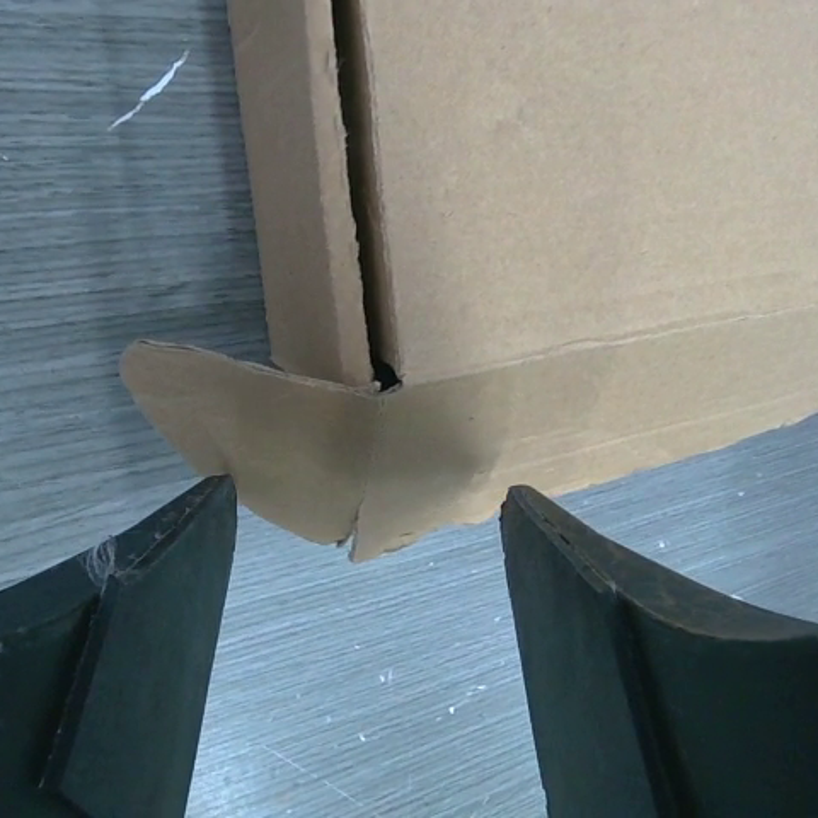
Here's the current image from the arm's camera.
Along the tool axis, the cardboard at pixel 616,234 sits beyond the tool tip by 4.2cm.
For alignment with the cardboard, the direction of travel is right.
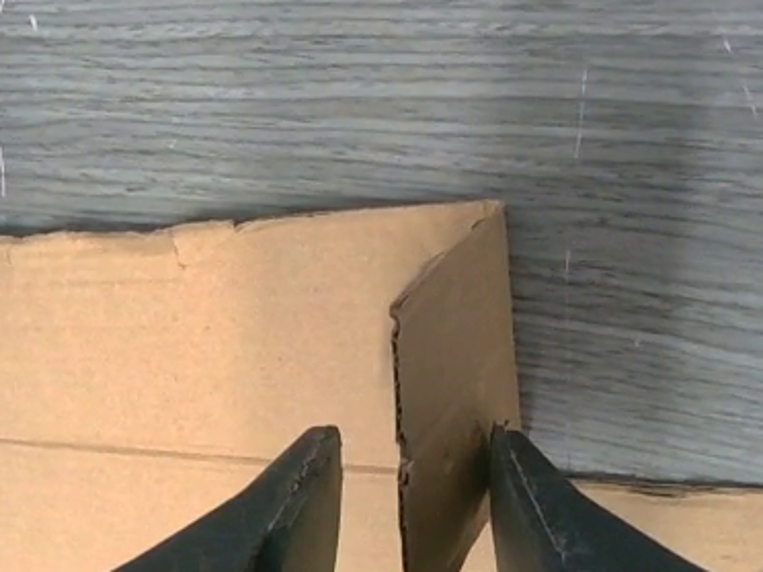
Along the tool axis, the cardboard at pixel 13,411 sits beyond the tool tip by 4.8cm.
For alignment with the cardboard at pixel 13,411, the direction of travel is left.
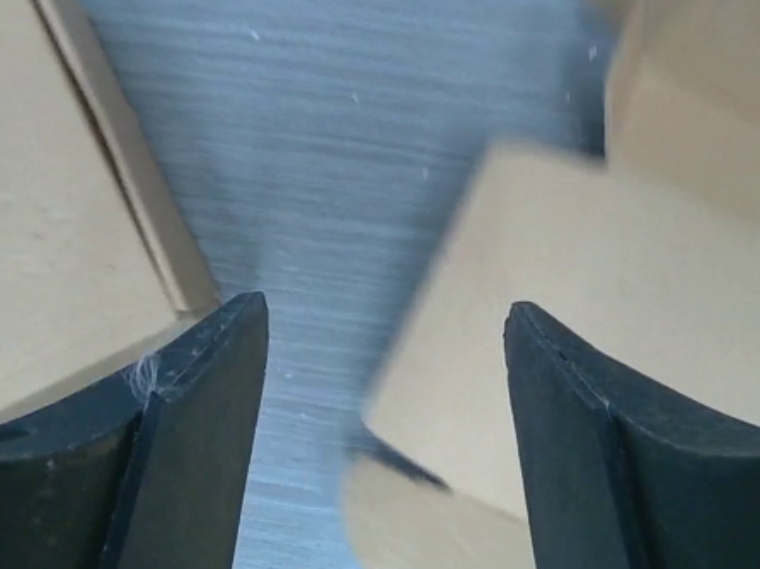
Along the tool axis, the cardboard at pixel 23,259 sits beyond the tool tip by 10.1cm.
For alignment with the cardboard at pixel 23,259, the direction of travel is left.
